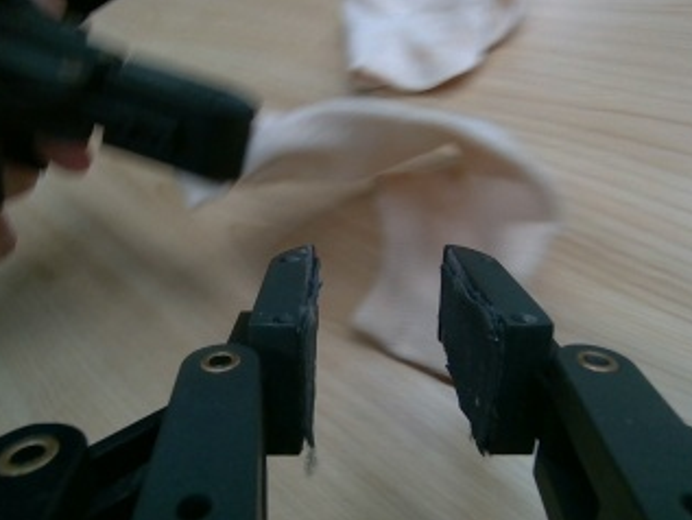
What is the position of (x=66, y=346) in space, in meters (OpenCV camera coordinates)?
(-0.108, 0.033, 0.181)

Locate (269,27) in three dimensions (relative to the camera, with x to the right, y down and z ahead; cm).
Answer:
(-4.9, -14.8, 30.1)

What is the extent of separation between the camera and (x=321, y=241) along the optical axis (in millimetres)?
184

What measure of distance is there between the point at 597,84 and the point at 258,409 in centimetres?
20.6

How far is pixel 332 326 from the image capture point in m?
0.160

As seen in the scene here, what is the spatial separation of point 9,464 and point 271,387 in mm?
34

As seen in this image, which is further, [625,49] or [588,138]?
[625,49]

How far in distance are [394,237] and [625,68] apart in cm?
12.8

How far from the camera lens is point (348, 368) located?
15.0cm

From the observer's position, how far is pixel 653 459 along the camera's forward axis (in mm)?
52

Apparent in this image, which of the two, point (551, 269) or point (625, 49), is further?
point (625, 49)

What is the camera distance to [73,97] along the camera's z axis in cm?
11.8

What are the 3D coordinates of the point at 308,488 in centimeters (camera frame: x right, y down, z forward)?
(-1.0, 6.3, 13.1)

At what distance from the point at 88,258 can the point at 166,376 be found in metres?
0.081

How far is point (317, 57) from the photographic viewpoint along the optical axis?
26.5 cm

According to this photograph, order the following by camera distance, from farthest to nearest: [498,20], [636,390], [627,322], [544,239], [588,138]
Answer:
[498,20] > [588,138] > [544,239] > [627,322] > [636,390]

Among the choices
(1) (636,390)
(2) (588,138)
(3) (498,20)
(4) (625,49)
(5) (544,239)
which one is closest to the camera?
(1) (636,390)

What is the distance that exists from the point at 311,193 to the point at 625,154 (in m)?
0.121

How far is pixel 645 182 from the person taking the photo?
16.6cm

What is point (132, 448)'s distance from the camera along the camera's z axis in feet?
0.208

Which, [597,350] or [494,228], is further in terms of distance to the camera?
[494,228]

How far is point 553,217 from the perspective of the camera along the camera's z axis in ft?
0.543

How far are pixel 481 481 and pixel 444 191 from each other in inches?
4.08
